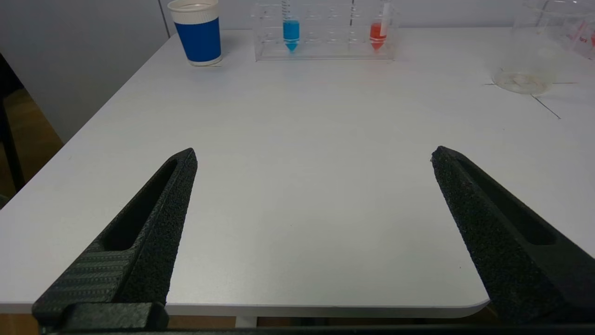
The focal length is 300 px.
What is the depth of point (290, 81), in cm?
45.6
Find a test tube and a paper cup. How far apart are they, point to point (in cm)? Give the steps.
Test tube: pixel (290, 20), depth ≈ 49.6 cm
Paper cup: pixel (193, 24), depth ≈ 45.7 cm
Offset across the image ≈ 15.1 cm
Depth offset = 49.6 − 45.7 = 3.9 cm
Straight-line distance = √(offset across the image² + depth offset²) = √(15.1² + 3.9²) = 15.6 cm
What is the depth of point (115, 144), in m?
0.349
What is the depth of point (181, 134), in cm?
35.9
